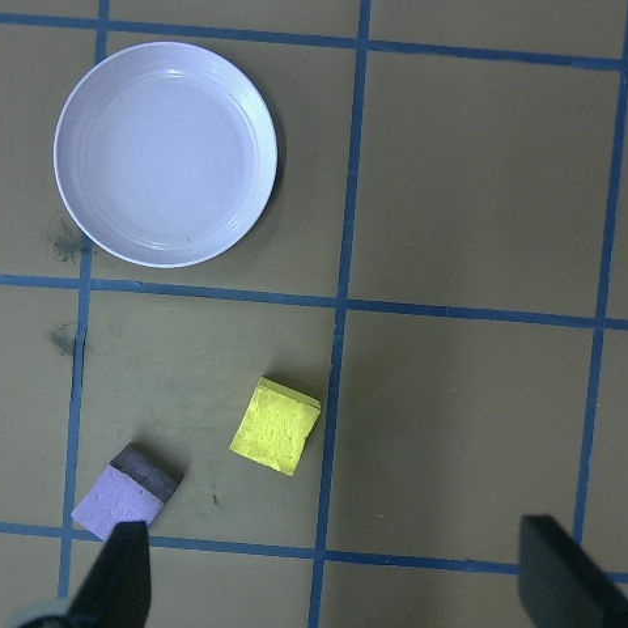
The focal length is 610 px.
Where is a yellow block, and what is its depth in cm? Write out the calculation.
Position in the image: (274, 427)
Opposite edges: (244, 413), (307, 439)
Size in pixels = √((307 - 244)² + (439 - 413)²) = 68 px
True size ≈ 5.7 cm
Distance from the camera = focal length × true size / size in pixels = 610 × 5.7 / 68 = 51.1 cm
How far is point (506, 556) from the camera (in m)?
0.57
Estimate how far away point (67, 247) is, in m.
0.57
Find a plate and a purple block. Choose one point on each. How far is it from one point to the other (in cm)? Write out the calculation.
Plate: pixel (165, 155), depth ≈ 55.9 cm
Purple block: pixel (126, 491), depth ≈ 51.2 cm
Gap in the image plane ≈ 29.8 cm
Depth gap = 55.9 - 51.2 = 4.7 cm
Straight-line distance = √(gap in the image plane² + depth gap²) = √(29.8² + 4.7²) = 30.2 cm
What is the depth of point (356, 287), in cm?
56.3
